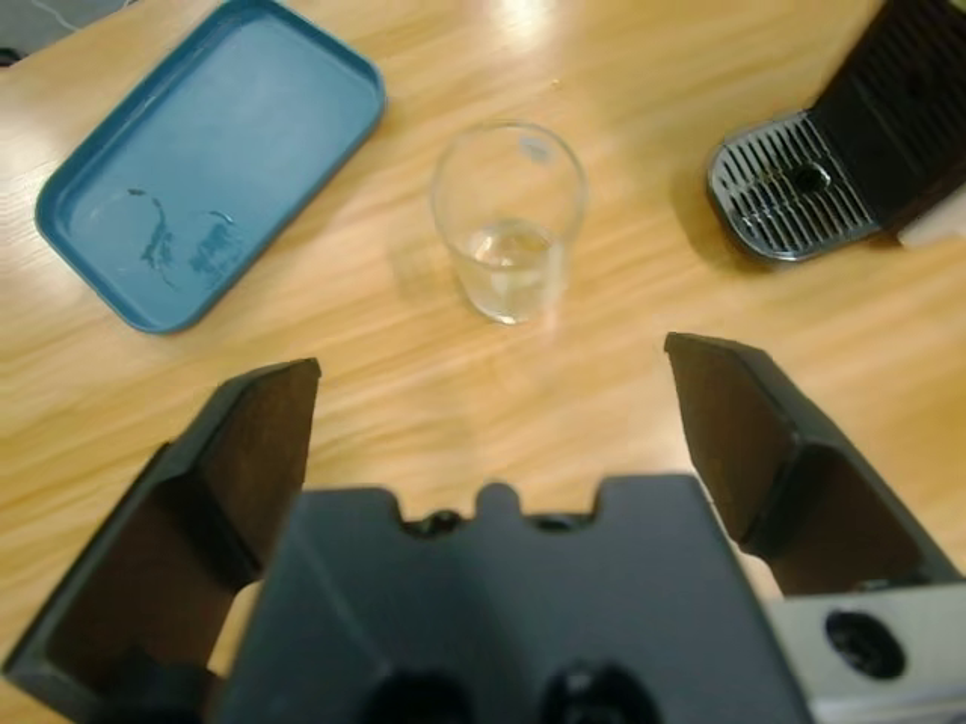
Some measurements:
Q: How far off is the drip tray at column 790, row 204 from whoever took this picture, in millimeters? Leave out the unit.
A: 250
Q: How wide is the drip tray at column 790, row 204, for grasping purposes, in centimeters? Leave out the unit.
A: 7.3
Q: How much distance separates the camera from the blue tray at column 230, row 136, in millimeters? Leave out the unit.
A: 319
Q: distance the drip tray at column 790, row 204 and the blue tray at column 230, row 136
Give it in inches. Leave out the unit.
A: 14.6
